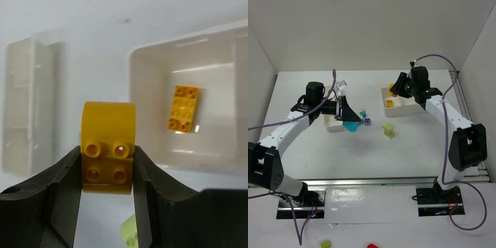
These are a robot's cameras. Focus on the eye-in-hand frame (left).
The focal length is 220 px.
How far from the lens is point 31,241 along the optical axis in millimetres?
63

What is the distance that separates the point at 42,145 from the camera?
0.415 metres

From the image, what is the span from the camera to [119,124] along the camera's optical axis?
0.409 ft

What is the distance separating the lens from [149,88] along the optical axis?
29.3cm

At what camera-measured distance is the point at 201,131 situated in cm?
30.3

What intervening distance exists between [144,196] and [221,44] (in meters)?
0.221

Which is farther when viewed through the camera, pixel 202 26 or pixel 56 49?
pixel 56 49

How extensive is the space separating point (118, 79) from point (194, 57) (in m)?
0.139

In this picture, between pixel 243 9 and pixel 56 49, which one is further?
pixel 56 49

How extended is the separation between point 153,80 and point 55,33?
0.923 ft

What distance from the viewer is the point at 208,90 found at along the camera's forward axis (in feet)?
0.989

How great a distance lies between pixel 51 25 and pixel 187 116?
36.5cm

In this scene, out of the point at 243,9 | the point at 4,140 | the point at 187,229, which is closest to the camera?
the point at 187,229

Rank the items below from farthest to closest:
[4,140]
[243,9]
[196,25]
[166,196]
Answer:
[4,140] > [196,25] > [243,9] > [166,196]

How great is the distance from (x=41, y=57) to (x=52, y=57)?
3.4cm

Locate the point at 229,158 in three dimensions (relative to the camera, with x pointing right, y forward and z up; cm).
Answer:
(13.7, 28.6, -4.5)

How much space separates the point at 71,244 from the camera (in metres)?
0.107

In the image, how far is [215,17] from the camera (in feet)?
0.991

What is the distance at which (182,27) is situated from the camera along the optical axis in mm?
324

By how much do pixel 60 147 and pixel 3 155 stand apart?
12.2 cm

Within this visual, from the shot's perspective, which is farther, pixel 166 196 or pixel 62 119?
pixel 62 119

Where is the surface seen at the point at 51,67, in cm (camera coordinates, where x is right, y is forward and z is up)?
(-15.1, 44.0, 11.7)

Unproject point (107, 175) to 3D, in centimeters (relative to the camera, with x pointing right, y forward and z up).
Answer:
(-1.0, 12.8, -3.0)
